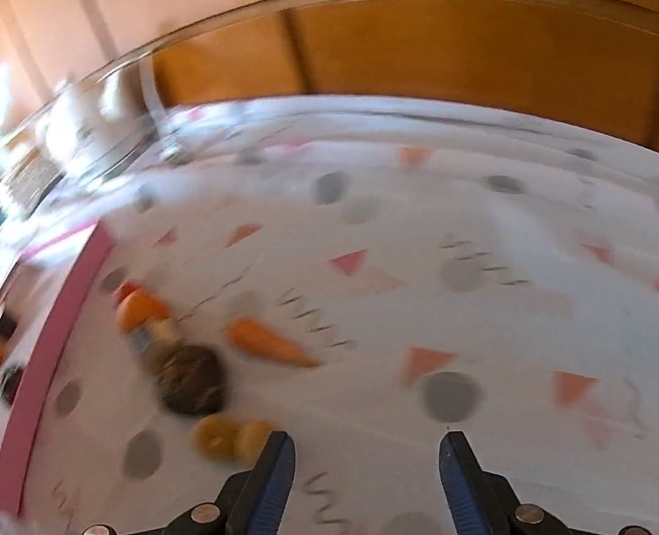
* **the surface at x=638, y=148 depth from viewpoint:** 26.3 cm.
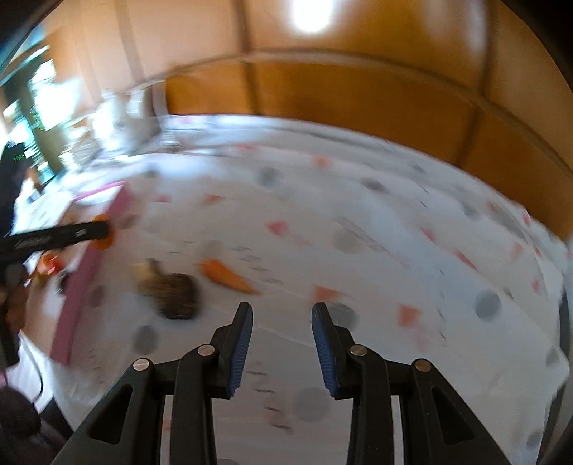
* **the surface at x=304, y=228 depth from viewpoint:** 24.4 cm.
